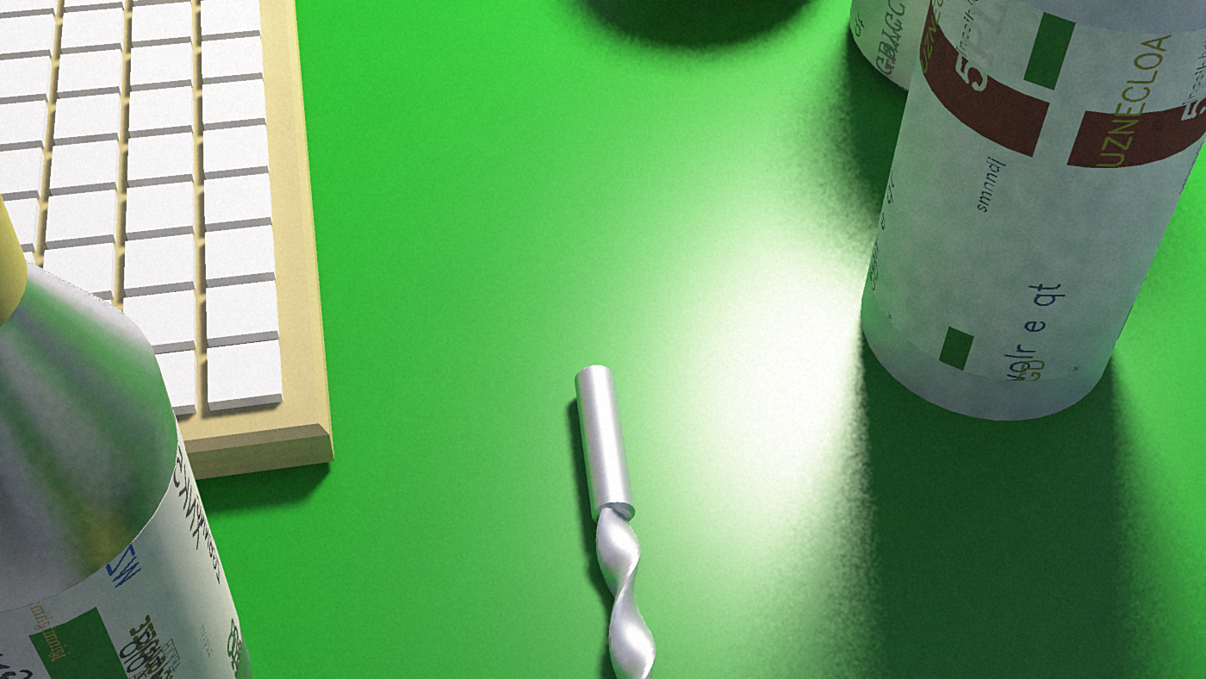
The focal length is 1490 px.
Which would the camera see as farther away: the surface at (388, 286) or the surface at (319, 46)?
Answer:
The surface at (319, 46) is deeper.
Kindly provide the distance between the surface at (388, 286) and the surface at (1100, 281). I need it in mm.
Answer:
roughly 172 millimetres
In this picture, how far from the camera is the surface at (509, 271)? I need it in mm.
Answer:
About 382 millimetres from the camera.
